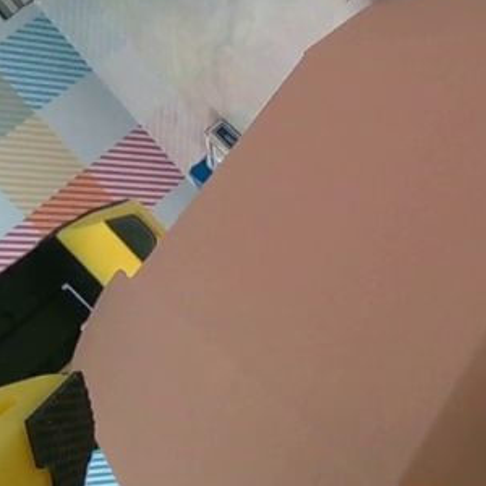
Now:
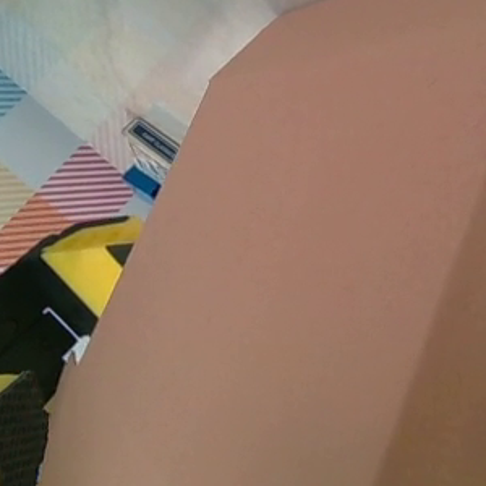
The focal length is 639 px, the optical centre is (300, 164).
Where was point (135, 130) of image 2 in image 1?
[217, 131]
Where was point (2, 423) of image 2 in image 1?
on the gripper
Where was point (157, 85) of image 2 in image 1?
[260, 95]
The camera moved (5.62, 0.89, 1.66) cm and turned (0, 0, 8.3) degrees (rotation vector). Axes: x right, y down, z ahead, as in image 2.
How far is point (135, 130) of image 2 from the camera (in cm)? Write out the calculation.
Match in image 1: (217, 131)
Lens distortion: small
Corrected for the turn = (217, 131) rotated by (0, 0, -8.3) degrees = (213, 143)
Parallax in x = 213 − 135 = 78 px
Pixels from centre = 213 − 300 = -87 px
Depth = (focal length × move right − pixels from centre × move ahead) / parallax = (639 × 5.62 − (-87) × 1.66) / 78 = (3591.18 − (-144.42)) / 78 = 3735.6 / 78 = 47.9 cm
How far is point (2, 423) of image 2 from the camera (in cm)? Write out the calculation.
Match in image 1: it moves with the camera, so can't triangulate
Depth by eye ≈ 8.2 cm
